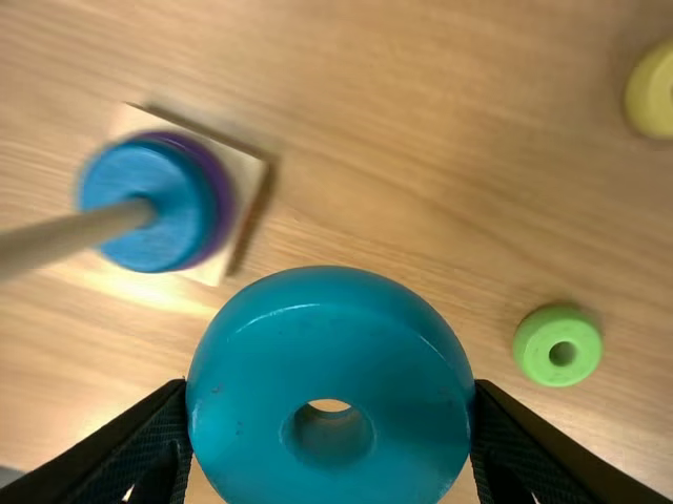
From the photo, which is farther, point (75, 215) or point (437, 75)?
point (437, 75)

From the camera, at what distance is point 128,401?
300mm

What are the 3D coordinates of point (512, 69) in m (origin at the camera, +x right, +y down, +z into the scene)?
(0.103, -0.104, 0.228)

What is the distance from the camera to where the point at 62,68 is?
23.7 centimetres

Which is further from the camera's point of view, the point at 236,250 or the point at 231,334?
the point at 236,250

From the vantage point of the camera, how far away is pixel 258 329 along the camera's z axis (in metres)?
0.075

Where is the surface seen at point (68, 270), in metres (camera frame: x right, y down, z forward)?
(-0.176, 0.011, 0.273)

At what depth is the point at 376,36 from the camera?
0.226 meters

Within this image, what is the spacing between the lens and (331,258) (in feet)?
0.866

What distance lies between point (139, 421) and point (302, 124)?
201mm

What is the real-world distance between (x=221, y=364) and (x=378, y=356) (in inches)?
1.18

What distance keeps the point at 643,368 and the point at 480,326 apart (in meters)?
0.119

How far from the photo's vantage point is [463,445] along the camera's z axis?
0.082 m

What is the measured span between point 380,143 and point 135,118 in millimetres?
139

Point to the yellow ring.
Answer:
(654, 93)

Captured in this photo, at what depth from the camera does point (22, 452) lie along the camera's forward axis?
1.040ft

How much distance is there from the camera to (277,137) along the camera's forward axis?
24.4 centimetres

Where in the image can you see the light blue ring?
(242, 356)

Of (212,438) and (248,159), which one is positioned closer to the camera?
(212,438)
